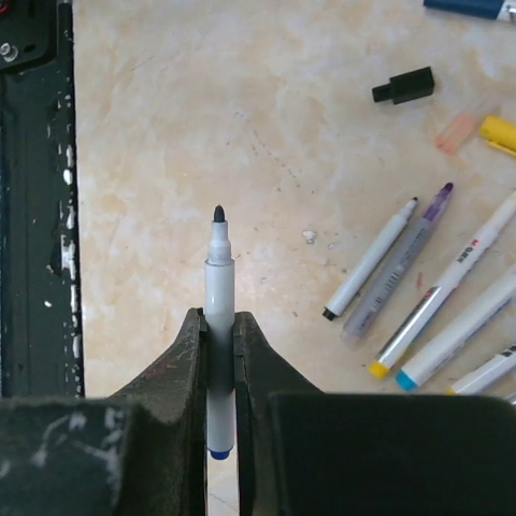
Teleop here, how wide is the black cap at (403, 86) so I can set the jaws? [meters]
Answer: 0.016 m
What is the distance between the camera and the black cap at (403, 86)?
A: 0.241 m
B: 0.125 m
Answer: A: 0.241 m
